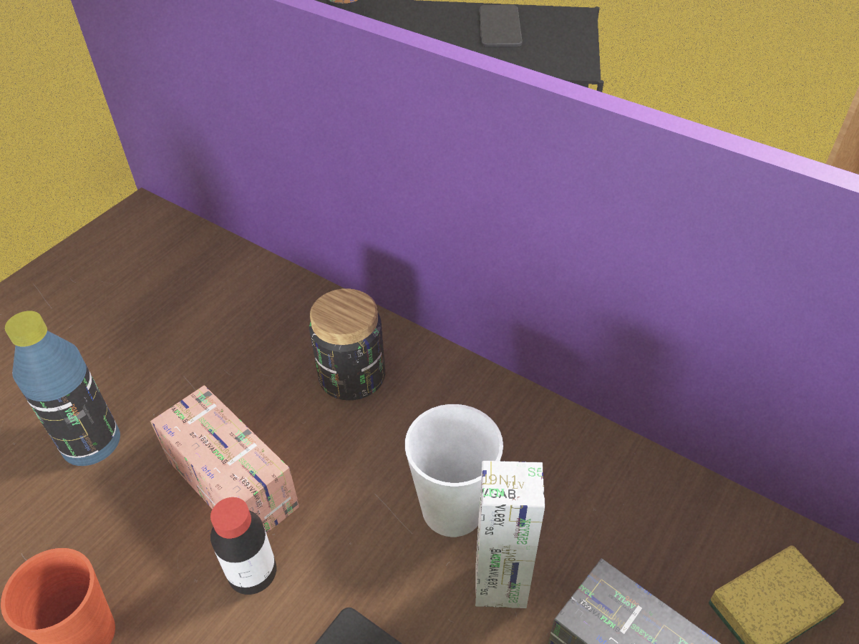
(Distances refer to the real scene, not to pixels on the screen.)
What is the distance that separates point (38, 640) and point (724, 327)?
0.59m

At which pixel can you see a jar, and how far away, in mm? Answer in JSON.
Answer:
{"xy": [347, 343], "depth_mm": 772}

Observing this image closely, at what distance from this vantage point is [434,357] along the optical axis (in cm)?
87.9

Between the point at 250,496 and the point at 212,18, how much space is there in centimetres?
46.7

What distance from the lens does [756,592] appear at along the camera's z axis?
0.67m

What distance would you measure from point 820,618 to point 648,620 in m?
0.17

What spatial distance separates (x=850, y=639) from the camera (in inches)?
26.07

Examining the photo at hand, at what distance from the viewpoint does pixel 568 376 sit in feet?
2.67

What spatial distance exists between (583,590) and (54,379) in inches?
19.13

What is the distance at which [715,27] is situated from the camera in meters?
3.00

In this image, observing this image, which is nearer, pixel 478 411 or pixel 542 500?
pixel 542 500

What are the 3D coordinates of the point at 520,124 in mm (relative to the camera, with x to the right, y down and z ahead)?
(74, -161, 645)

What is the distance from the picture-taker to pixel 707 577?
2.300ft

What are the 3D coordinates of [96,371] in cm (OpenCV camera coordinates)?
(-36.6, 5.5, 87.2)

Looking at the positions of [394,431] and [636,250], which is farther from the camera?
[394,431]

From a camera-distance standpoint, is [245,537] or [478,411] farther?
[478,411]

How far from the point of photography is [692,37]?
2.95 m

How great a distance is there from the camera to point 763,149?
0.55 meters

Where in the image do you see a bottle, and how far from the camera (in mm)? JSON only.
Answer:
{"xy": [61, 391], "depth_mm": 710}
